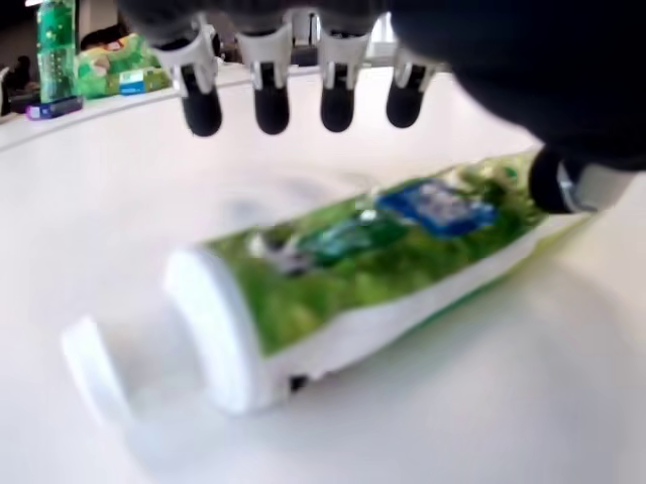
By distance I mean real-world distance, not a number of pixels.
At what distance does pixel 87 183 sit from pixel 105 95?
0.43m

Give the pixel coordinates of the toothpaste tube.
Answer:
(373, 273)

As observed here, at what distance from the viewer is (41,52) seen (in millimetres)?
429

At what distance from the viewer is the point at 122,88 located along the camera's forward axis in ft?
1.61

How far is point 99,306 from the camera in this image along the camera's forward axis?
0.10m

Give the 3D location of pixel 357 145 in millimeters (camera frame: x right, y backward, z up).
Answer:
(20, -228, 54)

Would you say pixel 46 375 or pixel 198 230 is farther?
pixel 198 230

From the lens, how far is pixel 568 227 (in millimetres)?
145

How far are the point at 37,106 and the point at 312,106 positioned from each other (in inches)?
14.46

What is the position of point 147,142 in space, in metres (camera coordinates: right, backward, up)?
(-0.113, -0.250, 0.066)

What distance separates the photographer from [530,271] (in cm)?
12.0

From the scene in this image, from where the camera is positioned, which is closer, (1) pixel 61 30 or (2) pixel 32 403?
(2) pixel 32 403

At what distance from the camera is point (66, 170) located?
0.21 m

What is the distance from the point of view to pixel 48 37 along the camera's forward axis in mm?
419

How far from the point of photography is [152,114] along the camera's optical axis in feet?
1.10

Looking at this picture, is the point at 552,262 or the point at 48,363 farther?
the point at 552,262

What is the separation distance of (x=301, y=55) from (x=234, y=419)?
2.204 ft

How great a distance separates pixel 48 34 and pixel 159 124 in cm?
34.8
